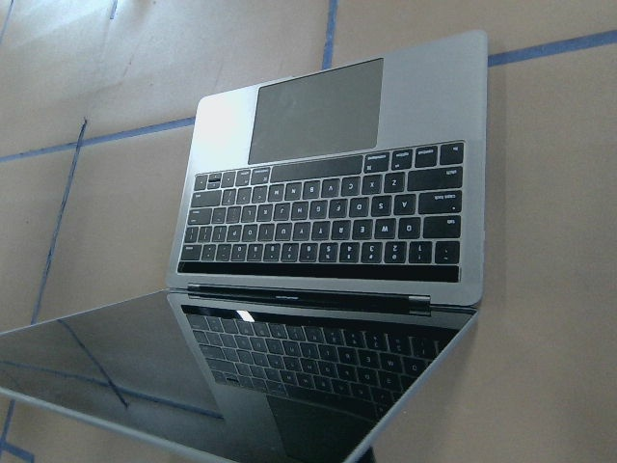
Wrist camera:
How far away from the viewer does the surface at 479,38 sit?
around 13.7 inches
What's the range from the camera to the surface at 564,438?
around 10.2 inches
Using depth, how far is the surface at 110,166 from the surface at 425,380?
around 20.1 inches
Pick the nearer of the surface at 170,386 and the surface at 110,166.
the surface at 170,386
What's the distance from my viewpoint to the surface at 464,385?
around 11.6 inches
